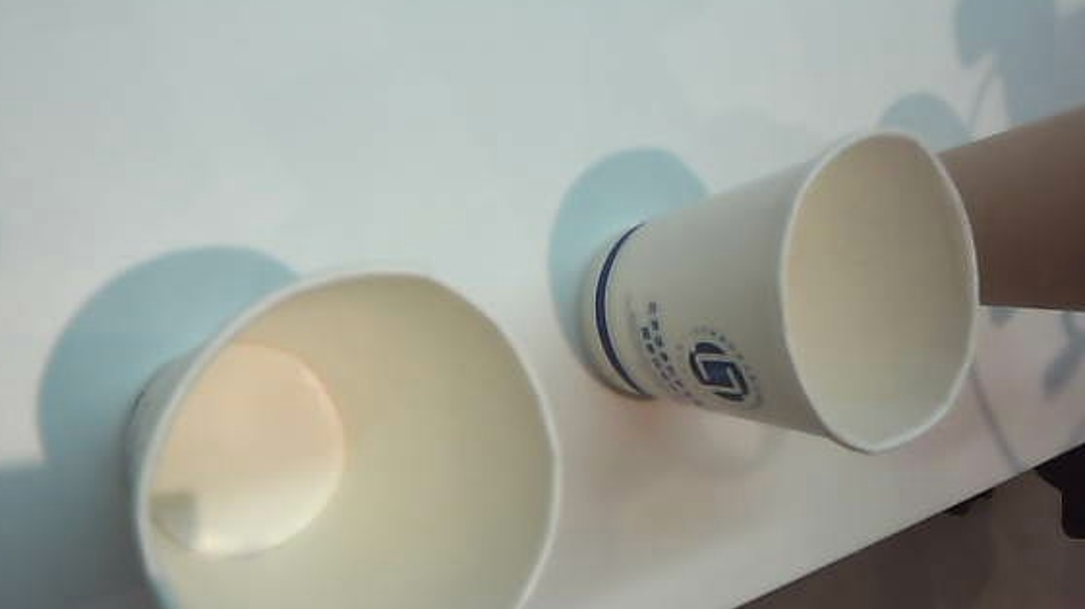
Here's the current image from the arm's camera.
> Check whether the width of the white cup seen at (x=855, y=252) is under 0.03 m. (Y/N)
N
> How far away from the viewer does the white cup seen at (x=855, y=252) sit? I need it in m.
0.236 m
